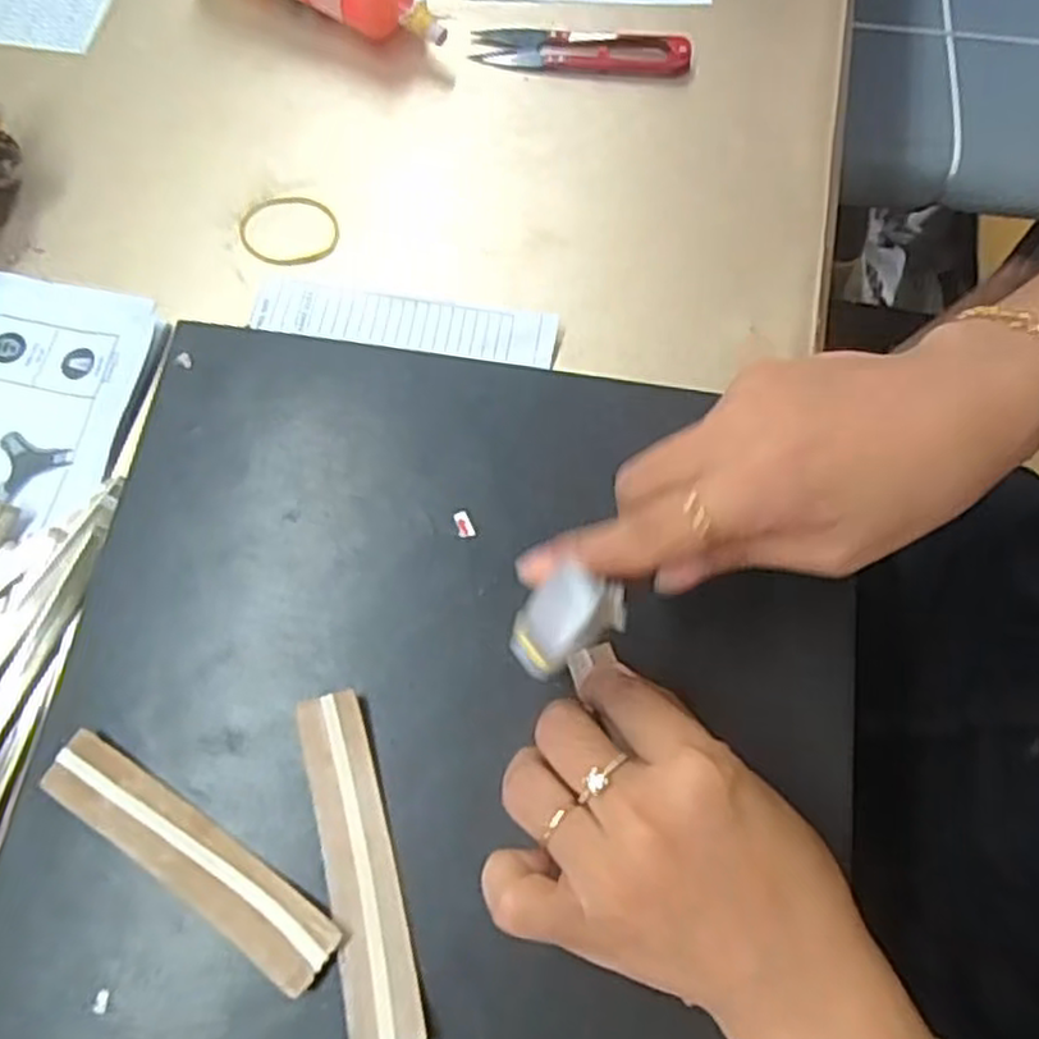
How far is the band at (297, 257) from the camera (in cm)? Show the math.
Opposite edges: (237, 231), (340, 231)
Physical size ≈ 5.1 cm
Apparent size = 340 - 237 = 103 px
Focal length ≈ 870 px
Distance from the camera = focal length * physical size / apparent size = 870 * 5.1 / 103 = 43.1 cm
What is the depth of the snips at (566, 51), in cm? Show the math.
Opposite edges: (472, 48), (692, 57)
Physical size ≈ 12.0 cm
Apparent size = sqrt((692 - 472)^2 + (57 - 48)^2) = 220 px
Distance from the camera = focal length * physical size / apparent size = 870 * 12.0 / 220 = 47.5 cm
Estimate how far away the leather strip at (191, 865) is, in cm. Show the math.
Opposite edges: (61, 748), (325, 971)
Physical size ≈ 12.2 cm
Apparent size = sqrt((325 - 61)^2 + (971 - 748)^2) = 346 px
Distance from the camera = focal length * physical size / apparent size = 870 * 12.2 / 346 = 30.7 cm
